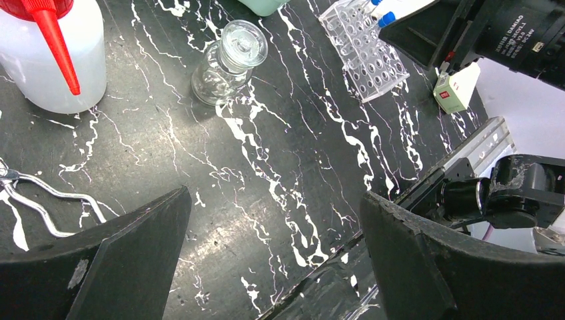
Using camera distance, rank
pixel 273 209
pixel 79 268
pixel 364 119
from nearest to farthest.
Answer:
pixel 79 268
pixel 273 209
pixel 364 119

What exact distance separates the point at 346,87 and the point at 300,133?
108mm

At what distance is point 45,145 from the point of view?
0.729 feet

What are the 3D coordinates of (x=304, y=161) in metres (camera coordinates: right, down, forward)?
(0.032, -0.002, 0.342)

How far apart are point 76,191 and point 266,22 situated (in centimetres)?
26.9

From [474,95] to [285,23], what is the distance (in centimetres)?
44.7

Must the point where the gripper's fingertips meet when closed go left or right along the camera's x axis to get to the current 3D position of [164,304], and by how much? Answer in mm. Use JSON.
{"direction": "left", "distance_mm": 45}

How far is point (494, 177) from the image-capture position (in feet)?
1.250

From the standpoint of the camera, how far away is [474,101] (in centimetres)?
57.3

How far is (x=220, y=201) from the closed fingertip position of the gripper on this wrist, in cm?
14.6

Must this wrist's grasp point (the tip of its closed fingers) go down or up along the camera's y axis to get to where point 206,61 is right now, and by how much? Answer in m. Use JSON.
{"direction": "up", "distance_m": 0.103}

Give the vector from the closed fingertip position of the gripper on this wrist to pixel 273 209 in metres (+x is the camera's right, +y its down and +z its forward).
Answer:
(-0.002, 0.033, 0.162)

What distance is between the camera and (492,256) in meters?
0.065

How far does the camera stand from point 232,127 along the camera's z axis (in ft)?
0.992

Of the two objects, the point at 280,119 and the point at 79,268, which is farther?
the point at 280,119

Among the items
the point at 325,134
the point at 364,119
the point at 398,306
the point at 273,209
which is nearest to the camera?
the point at 398,306

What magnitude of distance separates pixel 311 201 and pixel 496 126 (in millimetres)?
509

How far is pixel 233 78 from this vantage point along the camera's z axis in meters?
0.242

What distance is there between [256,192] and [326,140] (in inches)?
4.69

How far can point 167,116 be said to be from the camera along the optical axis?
0.272 meters

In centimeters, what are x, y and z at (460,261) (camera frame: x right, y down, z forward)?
(4.4, 2.4, 6.8)

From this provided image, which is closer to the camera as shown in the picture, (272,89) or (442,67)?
(442,67)

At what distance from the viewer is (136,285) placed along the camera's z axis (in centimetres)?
9.5

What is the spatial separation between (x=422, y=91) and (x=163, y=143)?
0.426 meters

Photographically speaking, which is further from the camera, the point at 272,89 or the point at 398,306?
the point at 272,89

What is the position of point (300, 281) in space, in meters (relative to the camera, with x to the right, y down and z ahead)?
(0.025, 0.130, 0.314)

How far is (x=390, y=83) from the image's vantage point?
376 mm
